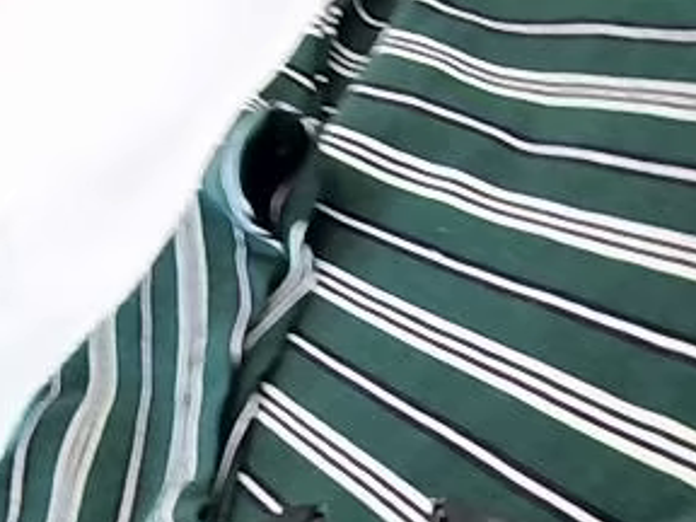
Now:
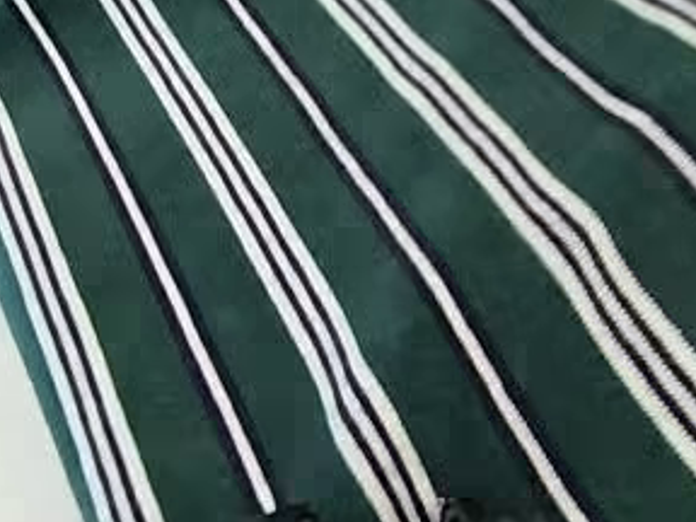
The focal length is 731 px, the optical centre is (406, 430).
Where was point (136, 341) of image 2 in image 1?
moved
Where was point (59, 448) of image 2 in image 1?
moved
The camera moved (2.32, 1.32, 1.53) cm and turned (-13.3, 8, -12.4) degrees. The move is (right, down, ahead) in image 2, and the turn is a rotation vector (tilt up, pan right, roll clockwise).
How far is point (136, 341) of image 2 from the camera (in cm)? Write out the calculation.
Same point in image 1: it moved, so can't triangulate
Depth by eye ≈ 12.0 cm
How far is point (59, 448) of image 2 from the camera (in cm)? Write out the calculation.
Same point in image 1: it moved, so can't triangulate
Depth by eye ≈ 11.6 cm
